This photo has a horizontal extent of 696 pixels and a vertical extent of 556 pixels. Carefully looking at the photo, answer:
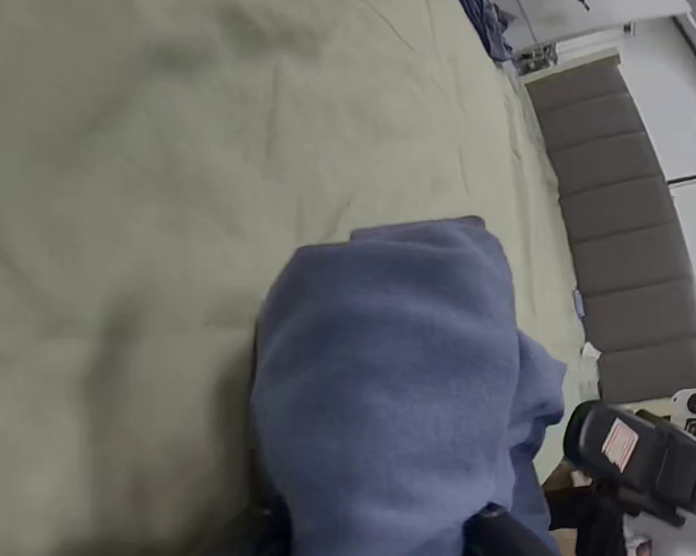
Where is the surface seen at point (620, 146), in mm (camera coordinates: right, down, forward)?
(819, -425, 1011)

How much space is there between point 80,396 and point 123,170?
2.05 inches

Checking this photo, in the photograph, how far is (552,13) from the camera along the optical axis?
2.410 metres

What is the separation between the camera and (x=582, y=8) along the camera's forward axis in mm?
2249

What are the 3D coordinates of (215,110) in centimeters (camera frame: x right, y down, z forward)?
(-4.1, -5.2, 11.4)

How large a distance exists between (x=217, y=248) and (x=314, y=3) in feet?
0.490

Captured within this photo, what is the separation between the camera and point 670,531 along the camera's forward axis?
15.2cm

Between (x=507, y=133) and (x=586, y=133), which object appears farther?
(x=586, y=133)

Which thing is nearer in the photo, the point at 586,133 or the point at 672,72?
the point at 586,133

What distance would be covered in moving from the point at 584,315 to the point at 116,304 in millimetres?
1152

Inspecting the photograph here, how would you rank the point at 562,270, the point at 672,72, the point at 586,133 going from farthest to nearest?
the point at 672,72, the point at 586,133, the point at 562,270

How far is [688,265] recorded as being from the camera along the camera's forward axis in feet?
2.770

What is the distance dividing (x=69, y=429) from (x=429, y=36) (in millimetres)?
409

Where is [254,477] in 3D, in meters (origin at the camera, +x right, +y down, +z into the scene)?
(-0.026, 0.053, 0.098)

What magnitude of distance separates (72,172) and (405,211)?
161 mm

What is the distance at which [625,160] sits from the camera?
3.263 ft

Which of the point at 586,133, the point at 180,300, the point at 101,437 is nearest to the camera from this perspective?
the point at 101,437

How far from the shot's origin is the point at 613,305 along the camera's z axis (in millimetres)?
946

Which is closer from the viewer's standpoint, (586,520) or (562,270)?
(562,270)

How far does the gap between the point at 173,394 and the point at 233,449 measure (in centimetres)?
2.2

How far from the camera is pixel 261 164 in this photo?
126 millimetres

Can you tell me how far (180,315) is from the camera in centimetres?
9.3

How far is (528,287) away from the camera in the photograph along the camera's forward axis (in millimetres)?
432
